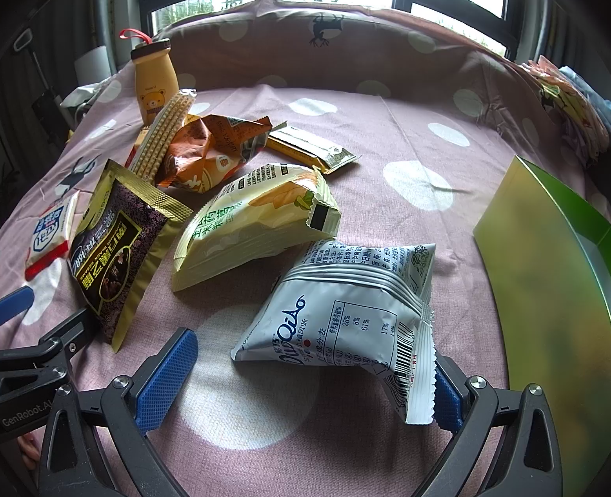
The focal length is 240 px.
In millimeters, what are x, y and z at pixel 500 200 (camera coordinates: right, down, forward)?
(125, -33, 115)

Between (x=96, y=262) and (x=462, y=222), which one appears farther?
(x=462, y=222)

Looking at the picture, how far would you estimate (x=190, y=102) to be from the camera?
0.152 metres

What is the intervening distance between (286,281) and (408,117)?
332 mm

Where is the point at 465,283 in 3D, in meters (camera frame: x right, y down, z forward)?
(0.097, 0.020, 0.123)

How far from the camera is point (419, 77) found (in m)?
0.357

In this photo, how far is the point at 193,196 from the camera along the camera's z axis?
0.163 m

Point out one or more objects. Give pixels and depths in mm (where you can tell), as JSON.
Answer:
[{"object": "bed", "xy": [381, 122], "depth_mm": 269}, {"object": "green box", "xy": [545, 290]}]

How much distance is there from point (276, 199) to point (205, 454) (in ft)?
0.371

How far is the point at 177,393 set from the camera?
8.0 centimetres

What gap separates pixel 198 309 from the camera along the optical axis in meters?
0.110

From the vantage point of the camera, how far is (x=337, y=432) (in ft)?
0.246

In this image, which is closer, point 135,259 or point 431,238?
point 135,259

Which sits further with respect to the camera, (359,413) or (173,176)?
(173,176)

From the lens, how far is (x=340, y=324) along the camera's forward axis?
0.070 metres

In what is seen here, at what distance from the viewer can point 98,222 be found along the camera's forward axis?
0.119m

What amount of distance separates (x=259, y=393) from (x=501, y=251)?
0.154m

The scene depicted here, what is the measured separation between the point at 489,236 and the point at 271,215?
5.52 inches
